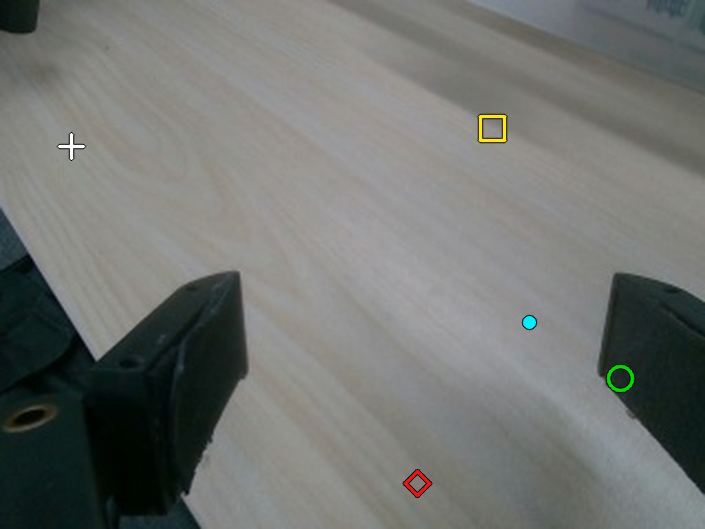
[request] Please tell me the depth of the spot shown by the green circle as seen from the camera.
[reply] Approximately 9.0 cm
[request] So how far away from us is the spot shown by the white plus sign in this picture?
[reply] Approximately 22.7 cm
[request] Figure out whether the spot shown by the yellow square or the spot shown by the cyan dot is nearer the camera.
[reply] The spot shown by the cyan dot
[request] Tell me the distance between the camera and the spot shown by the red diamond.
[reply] Approximately 12.5 cm
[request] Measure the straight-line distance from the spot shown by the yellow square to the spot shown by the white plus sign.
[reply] Approximately 18.9 cm
